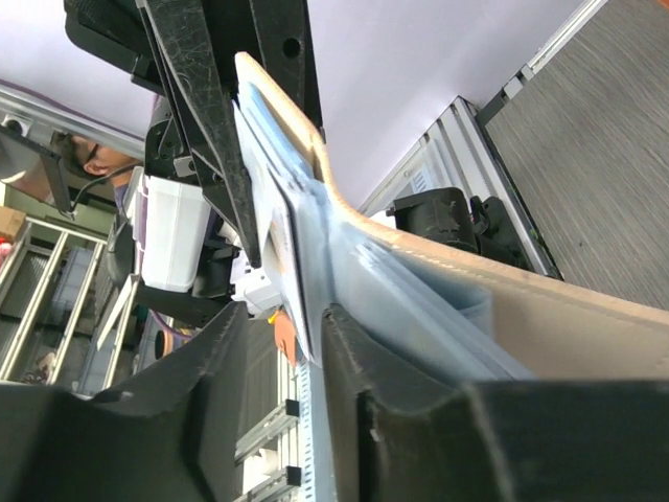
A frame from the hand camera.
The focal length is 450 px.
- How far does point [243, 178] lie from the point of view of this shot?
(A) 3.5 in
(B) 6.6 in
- B
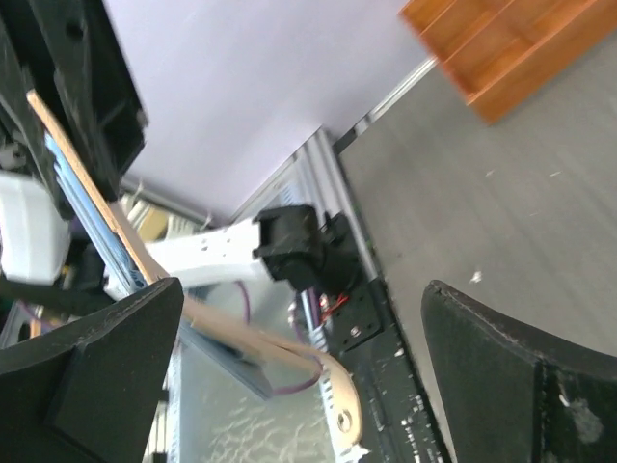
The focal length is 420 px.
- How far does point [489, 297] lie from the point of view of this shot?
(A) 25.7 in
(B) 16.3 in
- B
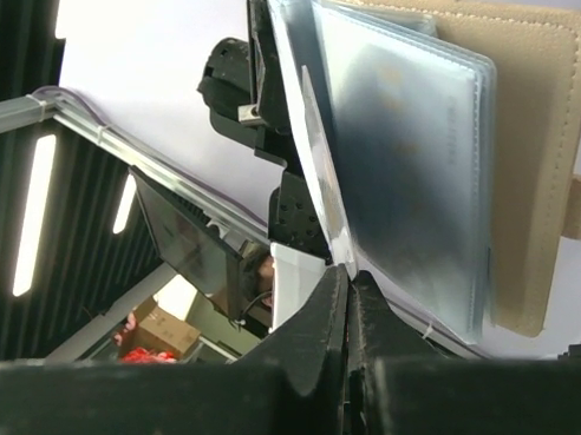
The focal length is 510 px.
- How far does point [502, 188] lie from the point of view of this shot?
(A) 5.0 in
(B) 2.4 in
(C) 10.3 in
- A
